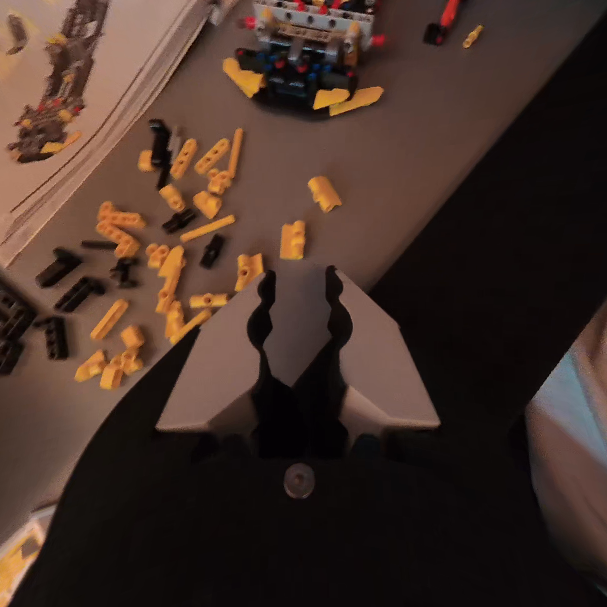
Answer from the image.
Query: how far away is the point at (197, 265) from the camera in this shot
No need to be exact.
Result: Roughly 0.18m.
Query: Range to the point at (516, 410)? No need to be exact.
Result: Roughly 0.13m.
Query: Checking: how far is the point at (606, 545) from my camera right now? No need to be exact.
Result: Roughly 0.17m.
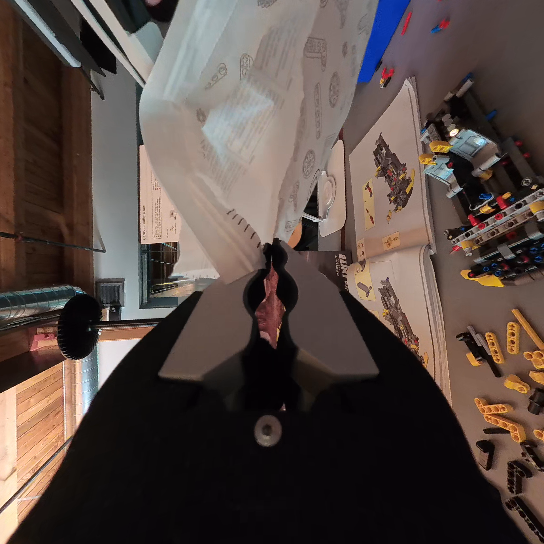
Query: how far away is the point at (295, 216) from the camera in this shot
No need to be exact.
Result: Roughly 0.16m.
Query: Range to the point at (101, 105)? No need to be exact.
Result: Roughly 3.62m.
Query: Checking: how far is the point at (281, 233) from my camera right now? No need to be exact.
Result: Roughly 0.16m.
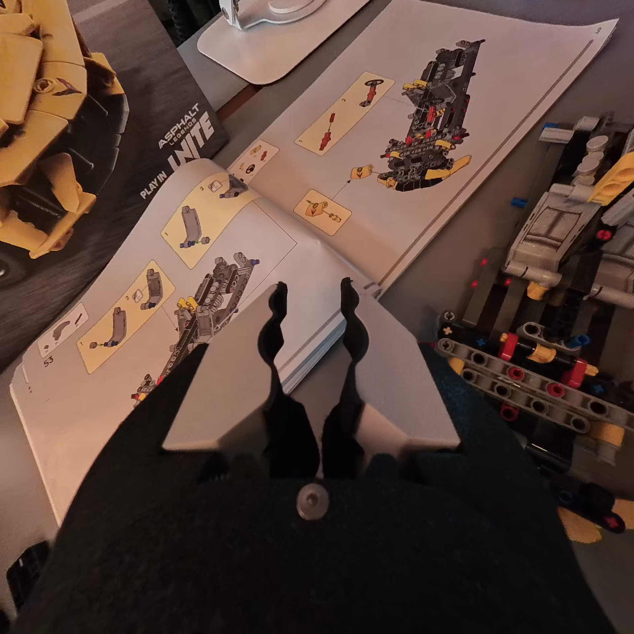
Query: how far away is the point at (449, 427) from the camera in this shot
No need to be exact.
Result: Roughly 0.07m.
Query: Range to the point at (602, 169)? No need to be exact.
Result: Roughly 0.14m.
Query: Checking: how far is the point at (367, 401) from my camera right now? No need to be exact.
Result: Roughly 0.07m.
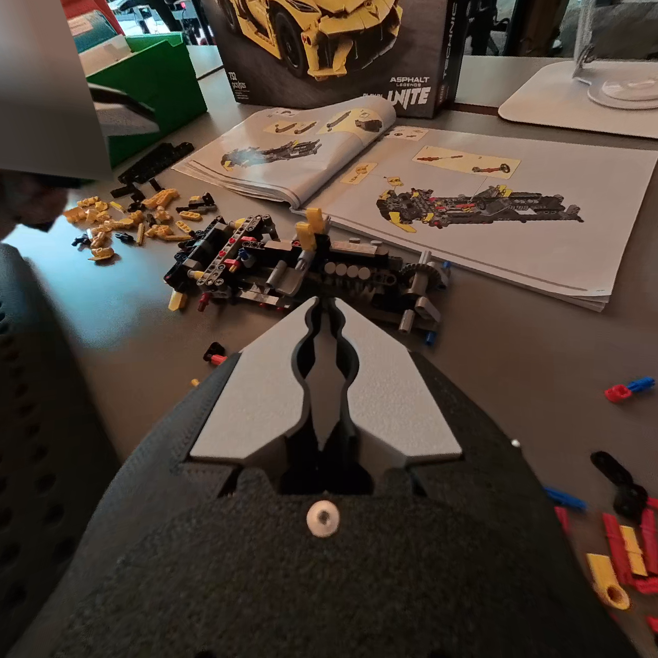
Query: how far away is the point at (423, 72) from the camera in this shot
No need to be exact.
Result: Roughly 0.32m.
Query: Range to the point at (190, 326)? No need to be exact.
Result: Roughly 0.23m.
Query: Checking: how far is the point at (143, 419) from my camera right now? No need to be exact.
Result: Roughly 0.19m.
